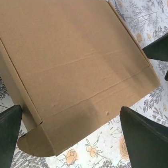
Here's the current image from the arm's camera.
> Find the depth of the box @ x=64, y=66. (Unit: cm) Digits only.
17.2
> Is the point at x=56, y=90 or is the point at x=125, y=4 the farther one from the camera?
point at x=125, y=4
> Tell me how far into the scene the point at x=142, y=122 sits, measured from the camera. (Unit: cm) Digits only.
10.6
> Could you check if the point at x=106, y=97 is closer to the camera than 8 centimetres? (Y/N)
N
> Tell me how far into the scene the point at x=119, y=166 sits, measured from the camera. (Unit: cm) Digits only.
27.7
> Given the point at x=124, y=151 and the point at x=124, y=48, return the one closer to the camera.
point at x=124, y=48
